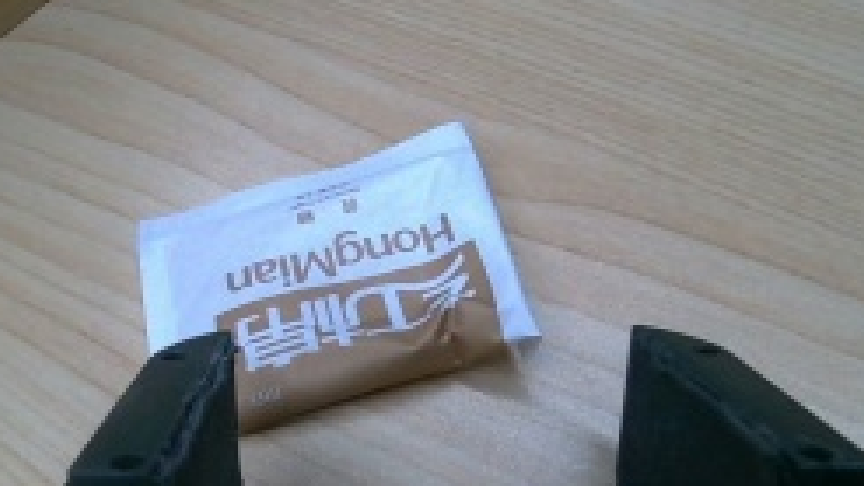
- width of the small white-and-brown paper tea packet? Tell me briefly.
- It measures about 6.0 cm.
